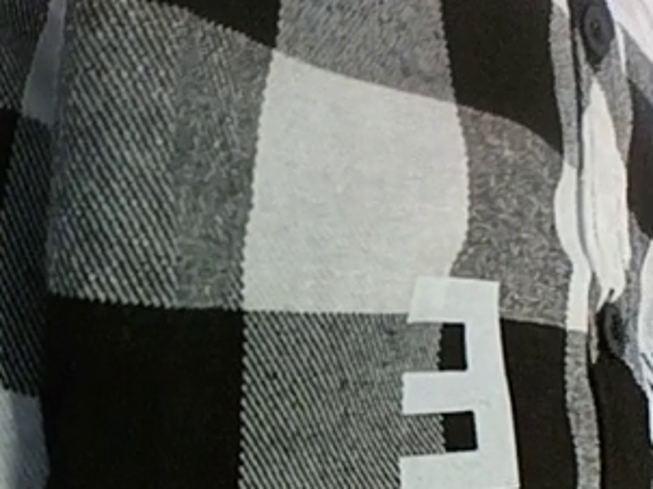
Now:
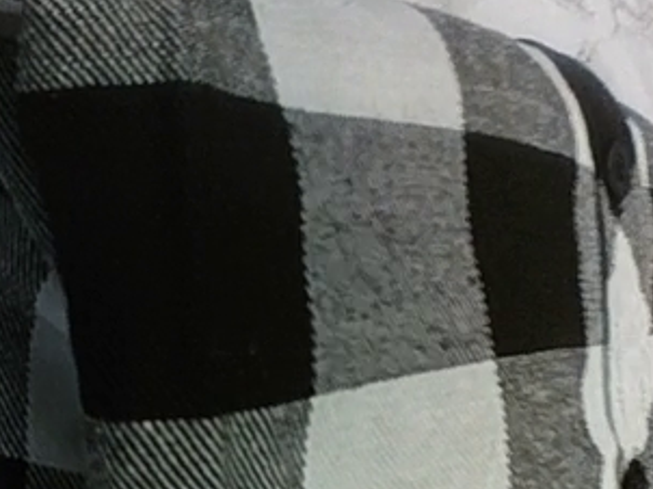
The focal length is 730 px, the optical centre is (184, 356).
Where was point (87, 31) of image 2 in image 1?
out of view
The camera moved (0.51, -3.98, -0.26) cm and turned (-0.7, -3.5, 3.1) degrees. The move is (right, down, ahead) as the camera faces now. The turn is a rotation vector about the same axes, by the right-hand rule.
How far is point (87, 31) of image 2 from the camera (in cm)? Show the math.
Match in image 1: out of view, so can't triangulate
Estimated depth ≈ 7.8 cm
